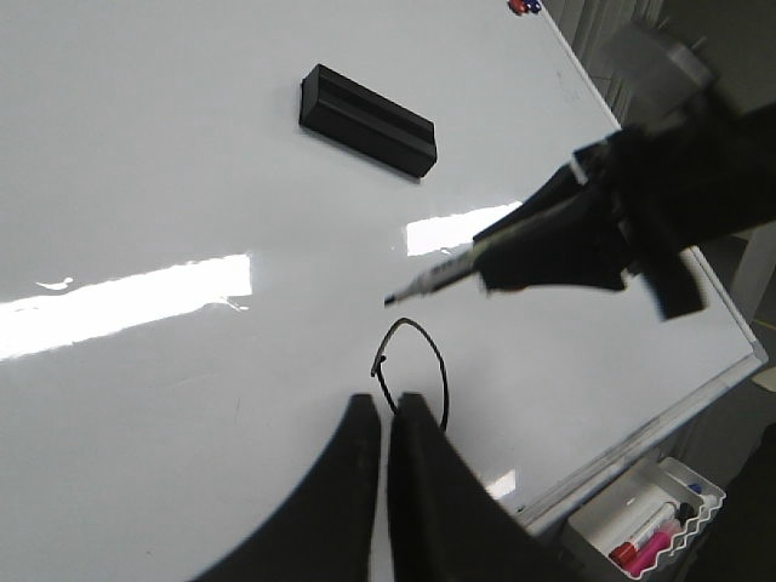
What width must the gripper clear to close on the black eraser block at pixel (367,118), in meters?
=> Approx. 0.053m
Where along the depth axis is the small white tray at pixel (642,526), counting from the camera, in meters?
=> Approx. 0.658m
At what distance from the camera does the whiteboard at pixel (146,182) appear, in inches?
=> Approx. 14.2in
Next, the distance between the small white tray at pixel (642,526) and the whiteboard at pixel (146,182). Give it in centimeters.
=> Approx. 61.4cm
